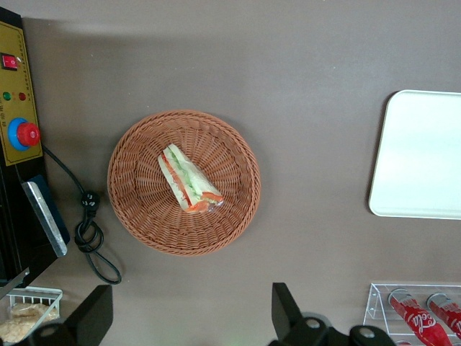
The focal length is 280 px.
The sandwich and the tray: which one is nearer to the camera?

The sandwich.

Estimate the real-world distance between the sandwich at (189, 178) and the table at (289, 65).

Somewhere around 29.0 cm.

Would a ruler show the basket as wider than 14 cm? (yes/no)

Yes

